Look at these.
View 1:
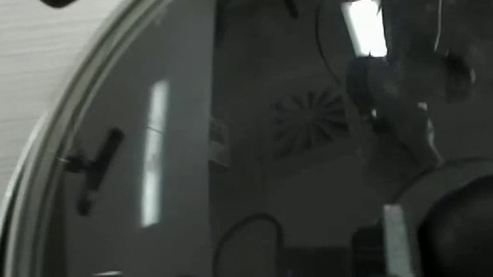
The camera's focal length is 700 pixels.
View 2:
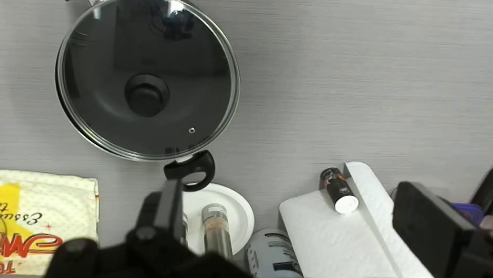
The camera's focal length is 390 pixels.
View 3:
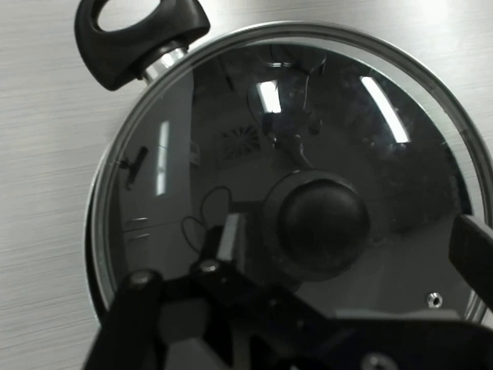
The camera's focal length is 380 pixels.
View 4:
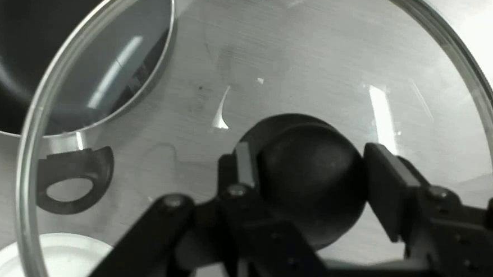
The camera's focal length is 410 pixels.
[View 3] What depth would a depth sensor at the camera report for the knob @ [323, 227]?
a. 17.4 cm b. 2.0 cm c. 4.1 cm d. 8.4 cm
a.
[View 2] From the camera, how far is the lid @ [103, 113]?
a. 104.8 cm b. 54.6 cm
b.
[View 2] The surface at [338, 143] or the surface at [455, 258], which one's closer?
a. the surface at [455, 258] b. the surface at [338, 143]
a.
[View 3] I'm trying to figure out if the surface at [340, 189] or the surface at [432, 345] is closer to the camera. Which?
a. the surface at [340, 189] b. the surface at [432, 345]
b.
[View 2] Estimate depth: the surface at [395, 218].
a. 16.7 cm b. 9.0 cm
a.
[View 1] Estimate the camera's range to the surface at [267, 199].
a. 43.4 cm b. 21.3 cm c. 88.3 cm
b.
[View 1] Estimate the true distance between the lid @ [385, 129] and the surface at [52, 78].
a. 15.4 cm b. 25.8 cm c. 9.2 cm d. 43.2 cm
a.
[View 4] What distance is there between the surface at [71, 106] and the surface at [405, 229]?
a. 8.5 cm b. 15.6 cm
b.
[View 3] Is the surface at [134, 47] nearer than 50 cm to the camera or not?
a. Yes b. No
a.
